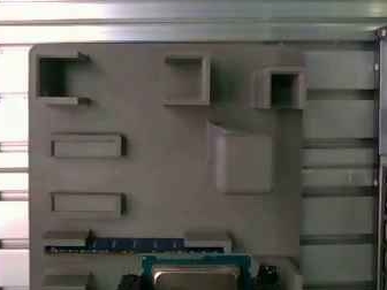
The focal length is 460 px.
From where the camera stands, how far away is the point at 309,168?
38.3cm

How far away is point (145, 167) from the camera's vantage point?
0.36 m

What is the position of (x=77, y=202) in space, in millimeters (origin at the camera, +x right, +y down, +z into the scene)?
(-91, 45, 358)

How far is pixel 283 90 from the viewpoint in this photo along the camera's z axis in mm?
354

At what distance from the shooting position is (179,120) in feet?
1.19

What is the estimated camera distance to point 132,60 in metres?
0.36

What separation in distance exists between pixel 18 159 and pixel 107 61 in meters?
0.11

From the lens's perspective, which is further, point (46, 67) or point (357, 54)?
point (357, 54)

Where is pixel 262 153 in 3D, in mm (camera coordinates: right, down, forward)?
(33, 4, 228)

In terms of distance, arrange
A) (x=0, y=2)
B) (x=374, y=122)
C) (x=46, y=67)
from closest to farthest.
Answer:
(x=46, y=67) → (x=0, y=2) → (x=374, y=122)

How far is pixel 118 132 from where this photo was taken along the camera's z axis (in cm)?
36.2

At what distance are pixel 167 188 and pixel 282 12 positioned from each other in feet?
0.56

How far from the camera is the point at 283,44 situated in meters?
0.37

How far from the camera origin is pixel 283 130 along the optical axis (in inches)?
14.58

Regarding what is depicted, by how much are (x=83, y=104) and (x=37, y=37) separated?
2.91 inches

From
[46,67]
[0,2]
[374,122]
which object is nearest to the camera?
[46,67]

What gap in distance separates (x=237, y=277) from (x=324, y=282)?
26.2 centimetres

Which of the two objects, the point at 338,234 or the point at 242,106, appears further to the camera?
the point at 338,234

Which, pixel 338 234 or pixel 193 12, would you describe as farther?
pixel 338 234

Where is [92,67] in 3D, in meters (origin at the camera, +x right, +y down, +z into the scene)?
(-0.080, -0.062, 0.357)

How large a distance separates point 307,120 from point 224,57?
0.09 meters

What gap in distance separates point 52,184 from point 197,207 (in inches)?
4.63

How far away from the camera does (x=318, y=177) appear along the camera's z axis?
38.3cm
